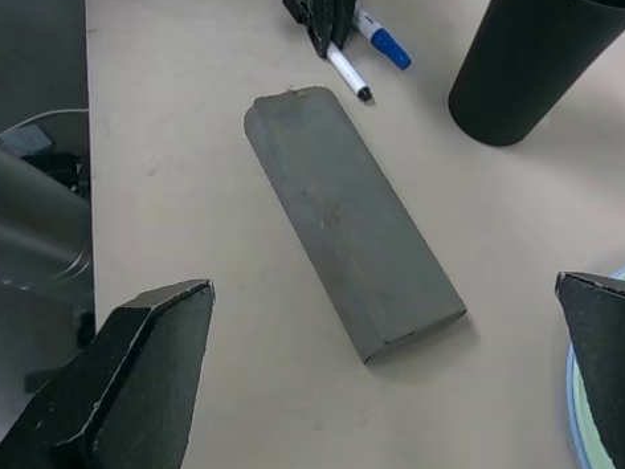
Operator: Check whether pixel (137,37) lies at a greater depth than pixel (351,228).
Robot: yes
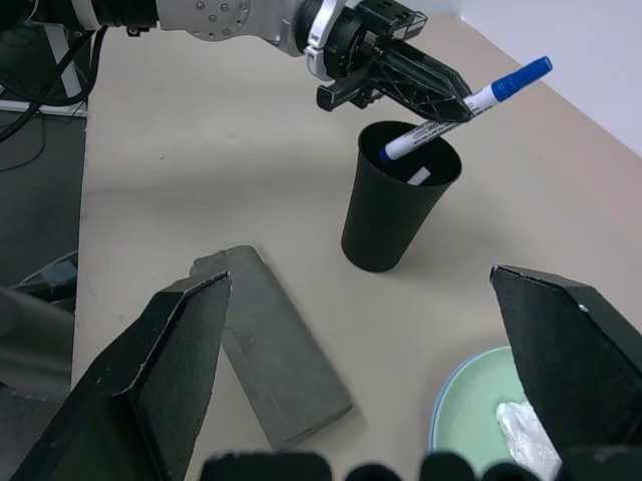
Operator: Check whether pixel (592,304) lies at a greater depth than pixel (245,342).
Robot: no
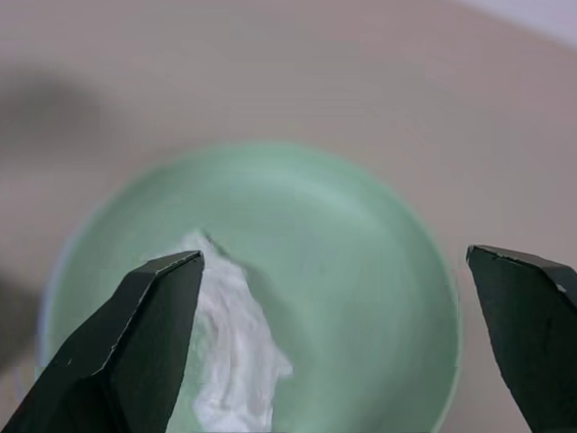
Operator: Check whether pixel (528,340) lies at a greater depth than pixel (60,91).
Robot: no
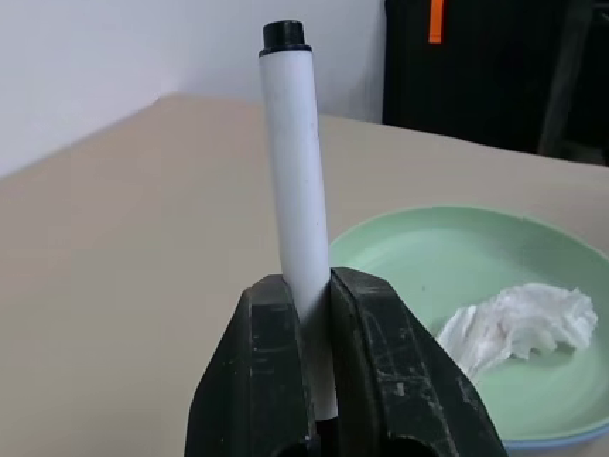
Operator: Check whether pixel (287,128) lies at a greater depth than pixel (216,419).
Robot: yes
